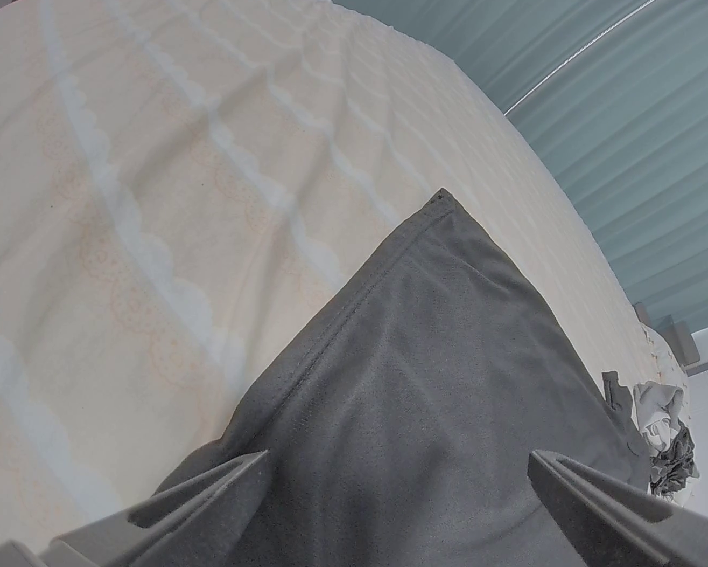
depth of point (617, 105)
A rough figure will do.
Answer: 33 in
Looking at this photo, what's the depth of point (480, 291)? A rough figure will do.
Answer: 8 in
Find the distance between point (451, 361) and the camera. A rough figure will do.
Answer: 6 in
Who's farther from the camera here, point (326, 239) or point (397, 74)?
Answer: point (397, 74)
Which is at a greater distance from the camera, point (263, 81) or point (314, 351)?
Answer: point (263, 81)
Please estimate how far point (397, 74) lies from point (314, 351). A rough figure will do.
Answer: 19 in
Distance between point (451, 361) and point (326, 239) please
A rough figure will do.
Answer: 4 in
